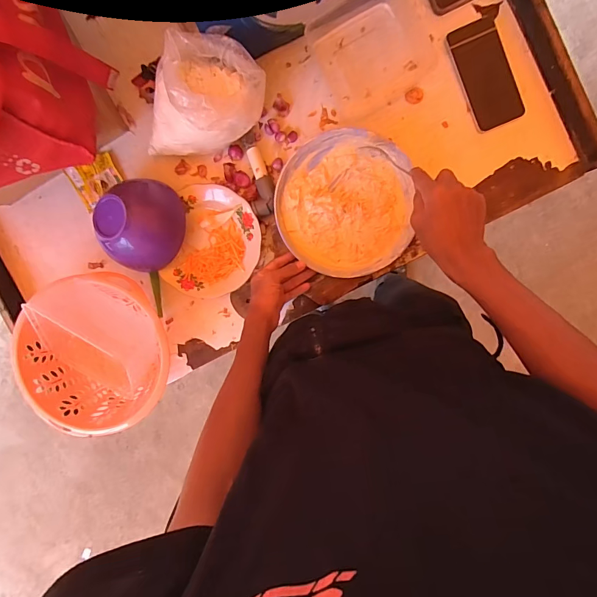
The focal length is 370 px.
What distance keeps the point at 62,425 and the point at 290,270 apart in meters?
0.443

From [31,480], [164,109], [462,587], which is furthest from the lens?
[31,480]

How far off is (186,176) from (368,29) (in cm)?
37.4

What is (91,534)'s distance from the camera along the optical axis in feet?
4.652

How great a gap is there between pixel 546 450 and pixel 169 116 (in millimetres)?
617

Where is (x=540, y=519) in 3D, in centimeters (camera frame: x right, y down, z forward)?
(21.7, 19.8, 32.8)

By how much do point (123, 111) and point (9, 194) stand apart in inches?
9.46

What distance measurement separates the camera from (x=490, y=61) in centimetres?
57.1

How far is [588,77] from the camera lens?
1.242 metres

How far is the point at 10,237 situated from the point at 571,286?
1.590 m

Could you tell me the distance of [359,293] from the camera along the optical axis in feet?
4.239

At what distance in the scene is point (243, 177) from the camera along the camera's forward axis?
0.601m

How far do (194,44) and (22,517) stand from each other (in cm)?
178.2

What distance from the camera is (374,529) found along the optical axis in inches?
14.54

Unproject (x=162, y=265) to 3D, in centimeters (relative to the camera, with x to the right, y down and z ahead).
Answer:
(-22.4, -5.5, 60.2)

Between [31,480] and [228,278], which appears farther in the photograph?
[31,480]

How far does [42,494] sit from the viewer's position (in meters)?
1.421

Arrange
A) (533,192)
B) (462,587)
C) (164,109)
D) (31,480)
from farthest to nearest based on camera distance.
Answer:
(31,480) → (533,192) → (164,109) → (462,587)

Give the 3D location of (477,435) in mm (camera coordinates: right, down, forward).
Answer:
(184, 141, 375)

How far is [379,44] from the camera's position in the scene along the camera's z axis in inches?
22.89

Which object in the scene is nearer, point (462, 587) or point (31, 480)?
point (462, 587)

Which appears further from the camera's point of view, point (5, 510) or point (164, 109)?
point (5, 510)

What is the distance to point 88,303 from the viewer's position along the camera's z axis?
2.044 ft
